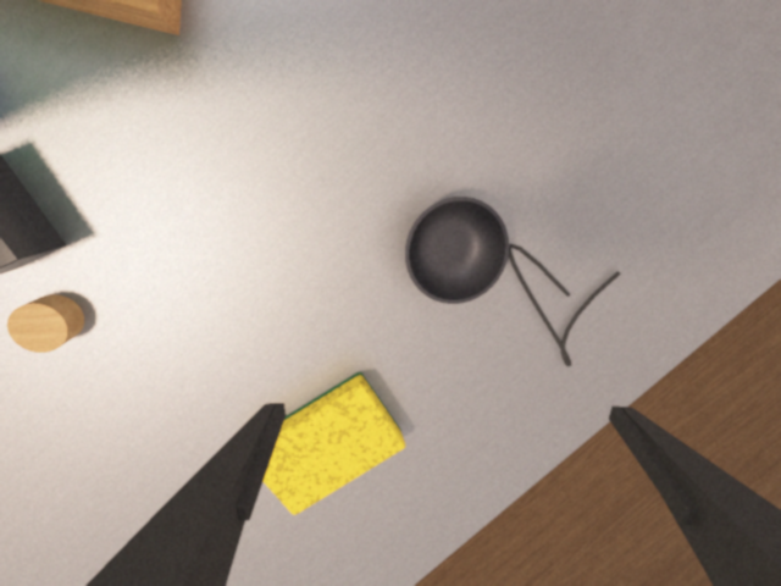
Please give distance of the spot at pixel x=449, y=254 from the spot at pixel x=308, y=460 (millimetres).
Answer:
About 205 mm
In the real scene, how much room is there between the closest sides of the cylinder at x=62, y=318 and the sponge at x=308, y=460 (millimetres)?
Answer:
About 151 mm
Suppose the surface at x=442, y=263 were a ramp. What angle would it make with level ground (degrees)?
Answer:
About 0 deg
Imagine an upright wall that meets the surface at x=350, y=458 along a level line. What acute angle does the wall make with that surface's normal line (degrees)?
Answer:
About 0 deg
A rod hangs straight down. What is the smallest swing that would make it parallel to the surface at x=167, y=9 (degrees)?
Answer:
About 0 deg
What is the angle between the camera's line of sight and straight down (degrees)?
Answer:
About 19 deg
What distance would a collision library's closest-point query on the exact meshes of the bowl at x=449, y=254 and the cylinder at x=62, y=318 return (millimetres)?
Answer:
About 237 mm
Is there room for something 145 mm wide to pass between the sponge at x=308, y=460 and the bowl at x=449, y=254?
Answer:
Nope
